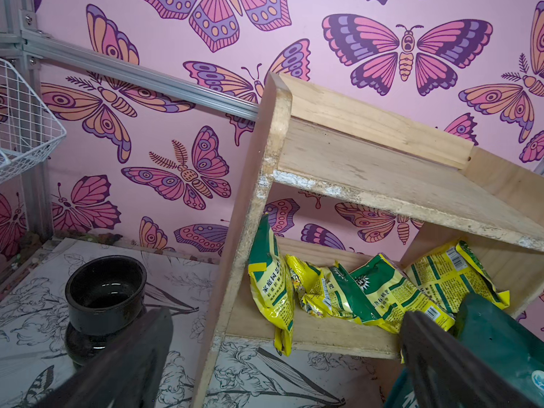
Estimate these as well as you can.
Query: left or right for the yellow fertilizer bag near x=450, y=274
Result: right
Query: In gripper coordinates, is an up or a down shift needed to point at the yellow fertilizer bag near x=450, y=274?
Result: down
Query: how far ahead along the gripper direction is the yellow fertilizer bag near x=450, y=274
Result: 23.0 cm
